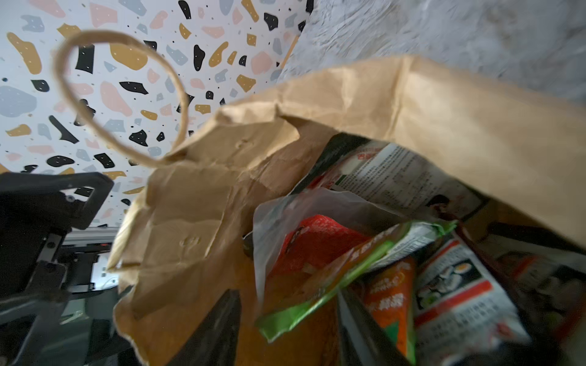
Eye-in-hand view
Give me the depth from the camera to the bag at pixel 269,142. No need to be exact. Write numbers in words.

one hundred three millimetres

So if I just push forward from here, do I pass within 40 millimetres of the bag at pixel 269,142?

no

